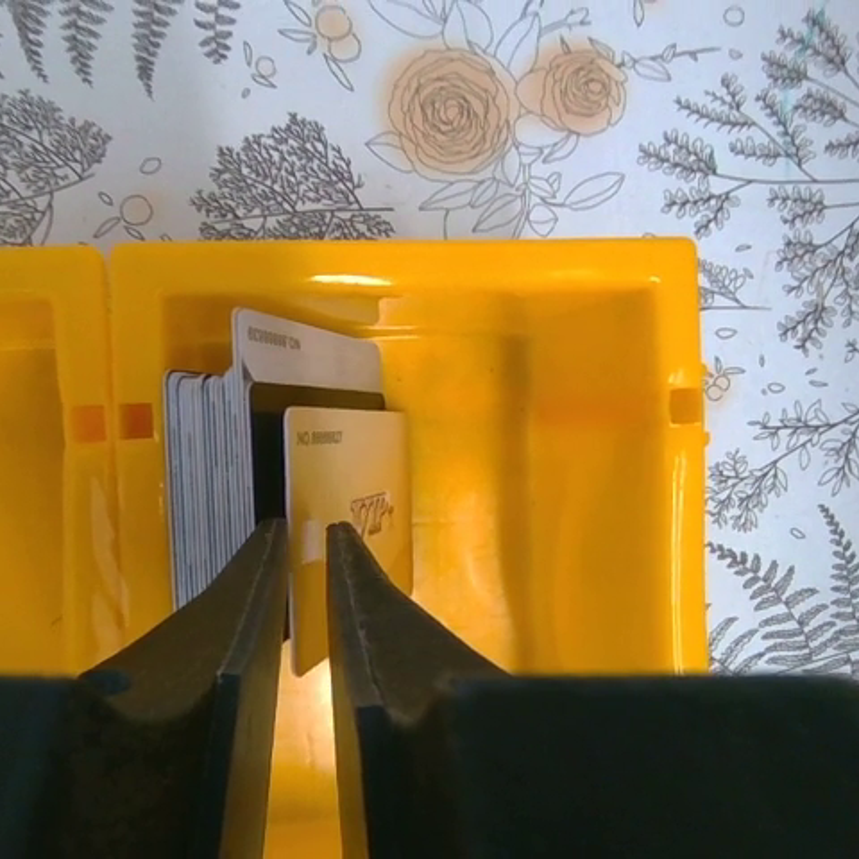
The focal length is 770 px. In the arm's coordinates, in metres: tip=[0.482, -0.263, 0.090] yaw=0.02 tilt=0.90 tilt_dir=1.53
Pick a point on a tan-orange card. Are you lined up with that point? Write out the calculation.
Tan-orange card: at (344, 442)
Where the gripper would land if lowered straight down: (289, 505)
Gap right in the image ≈ 0.009 m
Gap up in the image ≈ 0.018 m
Image right, in the arm's axes = (cos(yaw), sin(yaw)) = (cos(0.02), sin(0.02)) = (1.000, 0.020)
Image up, in the arm's axes = (-sin(yaw), cos(yaw)) = (-0.020, 1.000)
Move = gap right · image right + gap up · image up = 0.009 · (1.000, 0.020) + 0.018 · (-0.020, 1.000) = (0.009, 0.018) m
Target = tip + move = (0.482, -0.263) + (0.009, 0.018) = (0.491, -0.245) m
Distance to move = √(0.009² + 0.018²) = 0.02012 m
Lined up (within 0.02 m)? 0.02012 ≥ 0.02, so no
